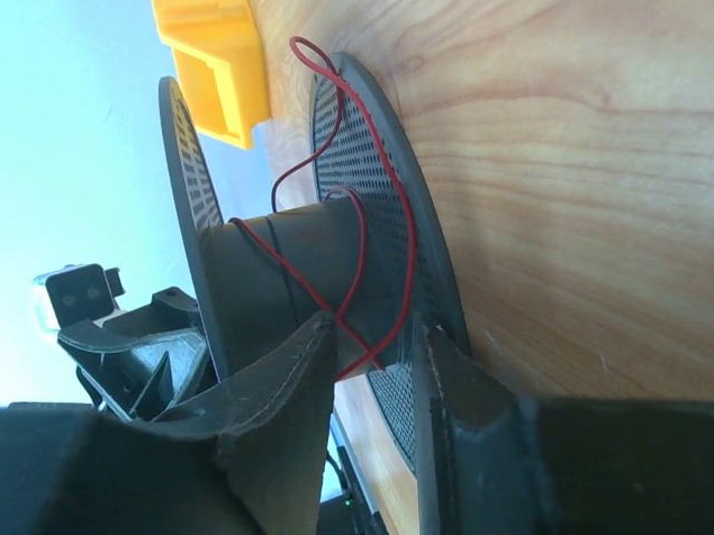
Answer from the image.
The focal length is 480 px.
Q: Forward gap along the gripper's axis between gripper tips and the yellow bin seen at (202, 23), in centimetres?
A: ~32.2 cm
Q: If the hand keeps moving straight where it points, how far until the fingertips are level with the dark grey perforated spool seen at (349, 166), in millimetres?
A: ~79 mm
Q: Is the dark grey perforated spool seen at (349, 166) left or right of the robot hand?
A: Left
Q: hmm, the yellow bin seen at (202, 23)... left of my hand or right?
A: Left
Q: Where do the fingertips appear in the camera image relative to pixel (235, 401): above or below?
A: Above
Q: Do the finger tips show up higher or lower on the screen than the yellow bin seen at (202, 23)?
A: Lower
